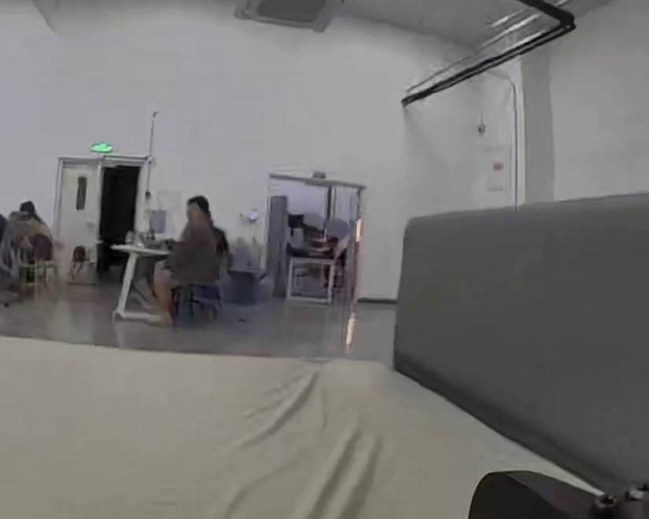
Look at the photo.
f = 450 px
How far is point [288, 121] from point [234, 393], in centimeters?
691 cm
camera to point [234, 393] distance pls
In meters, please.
1.05 m
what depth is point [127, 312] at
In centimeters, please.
424 cm
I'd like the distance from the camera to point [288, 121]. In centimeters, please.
741 cm
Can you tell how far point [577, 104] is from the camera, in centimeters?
700 cm
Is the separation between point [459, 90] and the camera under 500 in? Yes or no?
yes
